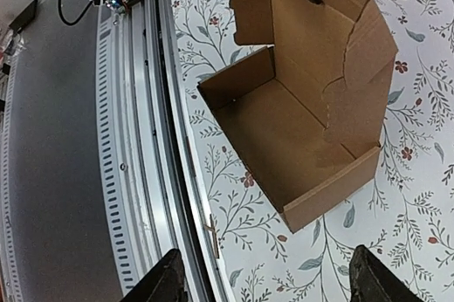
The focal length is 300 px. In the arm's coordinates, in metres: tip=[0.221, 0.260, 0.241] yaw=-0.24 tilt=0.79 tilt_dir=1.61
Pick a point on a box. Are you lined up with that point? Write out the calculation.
Box: at (299, 106)
Where the gripper would land if lowered straight down: (324, 222)
Gap right in the picture ~ -0.018 m
Gap up in the picture ~ 0.129 m
Picture right, in the arm's axes = (cos(yaw), sin(yaw)) = (cos(-0.24), sin(-0.24)) = (0.971, -0.238)
Picture up, in the arm's axes = (-sin(yaw), cos(yaw)) = (0.238, 0.971)
Move = gap right * picture right + gap up * picture up = -0.018 * (0.971, -0.238) + 0.129 * (0.238, 0.971) = (0.013, 0.130) m
New position = tip + move = (0.221, 0.260) + (0.013, 0.130) = (0.234, 0.390) m
Distance to move = sqrt(0.013**2 + 0.130**2) = 0.131 m
Lined up (within 0.02 m)? 0.131 >= 0.02, so no
